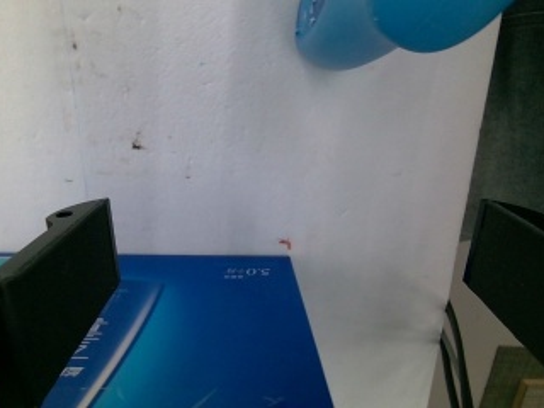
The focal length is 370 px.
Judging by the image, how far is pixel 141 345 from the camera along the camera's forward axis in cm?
18.5

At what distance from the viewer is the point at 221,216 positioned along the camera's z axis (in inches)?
11.23

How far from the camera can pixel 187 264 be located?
0.905 feet

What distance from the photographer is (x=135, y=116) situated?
10.15 inches

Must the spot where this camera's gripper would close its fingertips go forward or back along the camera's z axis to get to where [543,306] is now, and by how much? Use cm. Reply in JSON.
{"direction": "back", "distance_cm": 3.6}

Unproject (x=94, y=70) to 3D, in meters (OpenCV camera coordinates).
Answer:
(-0.122, -0.091, 0.247)

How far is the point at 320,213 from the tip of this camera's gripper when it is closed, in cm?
18.1

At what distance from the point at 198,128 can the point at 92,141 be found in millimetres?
76

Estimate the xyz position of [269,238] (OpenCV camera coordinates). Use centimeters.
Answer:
(-0.2, 2.8, 29.4)

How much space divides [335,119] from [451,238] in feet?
0.463

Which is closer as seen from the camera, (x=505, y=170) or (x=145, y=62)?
(x=145, y=62)

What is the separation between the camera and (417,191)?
0.294 metres

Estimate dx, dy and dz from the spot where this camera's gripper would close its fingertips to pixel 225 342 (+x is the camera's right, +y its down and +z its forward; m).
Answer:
(-0.030, 0.065, 0.078)

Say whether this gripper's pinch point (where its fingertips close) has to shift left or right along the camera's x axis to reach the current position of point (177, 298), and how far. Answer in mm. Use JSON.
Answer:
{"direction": "left", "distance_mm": 65}

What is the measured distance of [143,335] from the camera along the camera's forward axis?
0.192 m

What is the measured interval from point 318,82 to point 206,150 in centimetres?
9.4

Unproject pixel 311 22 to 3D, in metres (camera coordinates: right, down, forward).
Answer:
(0.022, -0.100, 0.204)

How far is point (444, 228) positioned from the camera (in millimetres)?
306

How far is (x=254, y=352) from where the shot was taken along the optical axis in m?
0.186

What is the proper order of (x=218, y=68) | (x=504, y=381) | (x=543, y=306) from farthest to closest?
(x=504, y=381)
(x=218, y=68)
(x=543, y=306)

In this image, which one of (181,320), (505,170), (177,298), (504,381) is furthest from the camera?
(504,381)

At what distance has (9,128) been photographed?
252mm

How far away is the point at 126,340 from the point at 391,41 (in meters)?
0.182

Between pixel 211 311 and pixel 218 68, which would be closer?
pixel 211 311

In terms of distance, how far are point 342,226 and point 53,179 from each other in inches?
8.76

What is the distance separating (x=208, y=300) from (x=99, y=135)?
0.141 m

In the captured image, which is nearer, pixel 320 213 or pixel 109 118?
pixel 109 118
